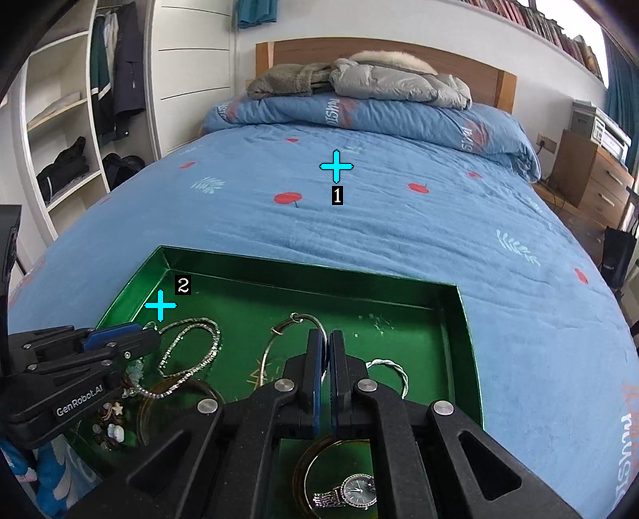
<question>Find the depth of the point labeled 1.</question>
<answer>19.3 inches</answer>
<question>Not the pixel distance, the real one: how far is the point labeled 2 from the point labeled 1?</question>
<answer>16.9 inches</answer>
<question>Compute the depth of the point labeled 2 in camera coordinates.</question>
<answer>8.0 inches</answer>
